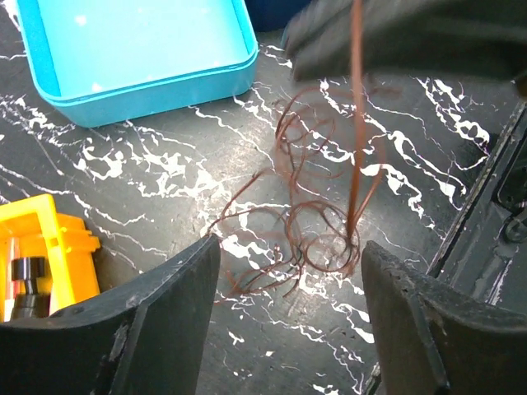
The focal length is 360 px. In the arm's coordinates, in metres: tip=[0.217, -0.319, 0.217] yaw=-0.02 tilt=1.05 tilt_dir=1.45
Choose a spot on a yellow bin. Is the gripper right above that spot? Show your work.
Yellow bin: at (51, 234)
Going straight down, the gripper lands at: (252, 252)
Offset right in the image ≈ -0.145 m
Offset up in the image ≈ 0.010 m
Image right, in the arm's axes = (cos(yaw), sin(yaw)) = (cos(-0.02), sin(-0.02)) = (1.000, -0.020)
Image up, in the arm's axes = (-sin(yaw), cos(yaw)) = (0.020, 1.000)
Move = offset right × image right + offset up × image up = -0.145 × (1.000, -0.020) + 0.010 × (0.020, 1.000) = (-0.145, 0.013) m
Goal = tip + move = (0.217, -0.319) + (-0.145, 0.013) = (0.072, -0.306) m
Distance to move = √((-0.145)² + 0.013²) = 0.146 m
Lined up (within 0.02 m)? 0.146 ≥ 0.02, so no
